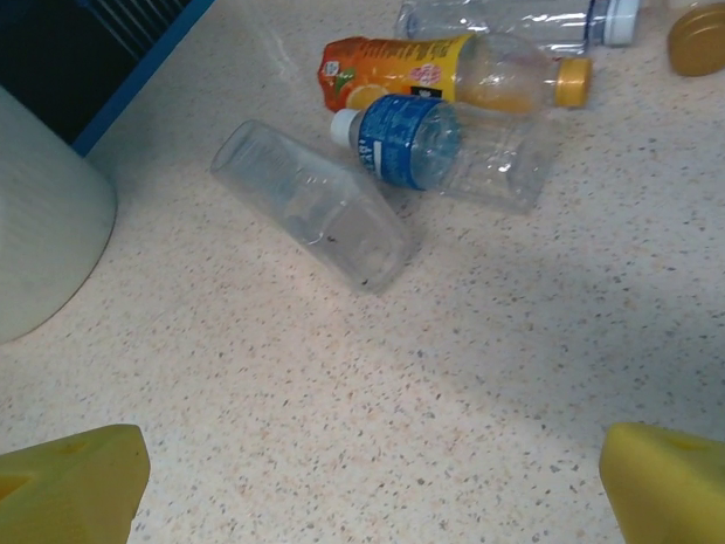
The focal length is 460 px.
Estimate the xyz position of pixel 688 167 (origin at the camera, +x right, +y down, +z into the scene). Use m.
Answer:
(0.201, -0.064, 0.279)

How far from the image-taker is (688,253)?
0.838 feet

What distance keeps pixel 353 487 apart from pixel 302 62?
42.4 cm

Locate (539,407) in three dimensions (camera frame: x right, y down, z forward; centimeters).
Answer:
(9.6, 7.4, 24.6)

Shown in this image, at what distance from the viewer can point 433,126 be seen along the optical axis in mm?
293

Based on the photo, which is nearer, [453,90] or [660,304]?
[660,304]

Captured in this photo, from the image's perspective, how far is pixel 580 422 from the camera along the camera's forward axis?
9.27 inches

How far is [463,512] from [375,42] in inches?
13.03

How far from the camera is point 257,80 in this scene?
1.676 feet

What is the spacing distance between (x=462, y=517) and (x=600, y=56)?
0.338 metres

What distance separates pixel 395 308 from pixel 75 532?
0.247m

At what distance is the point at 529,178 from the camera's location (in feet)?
0.927

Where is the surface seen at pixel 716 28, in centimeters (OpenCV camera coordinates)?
(21.4, -14.7, 27.5)

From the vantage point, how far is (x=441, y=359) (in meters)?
0.280

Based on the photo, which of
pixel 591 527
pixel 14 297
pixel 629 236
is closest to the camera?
pixel 591 527

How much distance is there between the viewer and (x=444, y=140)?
0.934 ft

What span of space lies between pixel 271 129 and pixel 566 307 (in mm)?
222

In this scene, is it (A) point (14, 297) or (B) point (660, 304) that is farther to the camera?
(A) point (14, 297)

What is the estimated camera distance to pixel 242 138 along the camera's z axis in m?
0.319

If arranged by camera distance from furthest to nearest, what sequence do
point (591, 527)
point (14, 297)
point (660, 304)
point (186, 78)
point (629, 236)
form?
point (186, 78), point (14, 297), point (629, 236), point (660, 304), point (591, 527)

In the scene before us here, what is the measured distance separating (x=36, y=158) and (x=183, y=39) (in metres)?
0.321

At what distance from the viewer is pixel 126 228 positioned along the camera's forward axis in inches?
18.49
